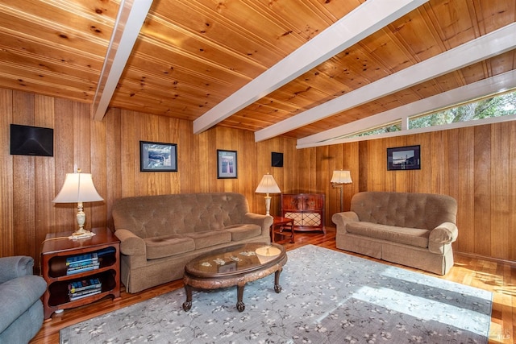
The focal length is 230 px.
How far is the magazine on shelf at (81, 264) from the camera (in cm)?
231.2
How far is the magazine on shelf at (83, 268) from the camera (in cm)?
229.7
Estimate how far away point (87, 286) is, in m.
2.373
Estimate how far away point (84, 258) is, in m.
2.352
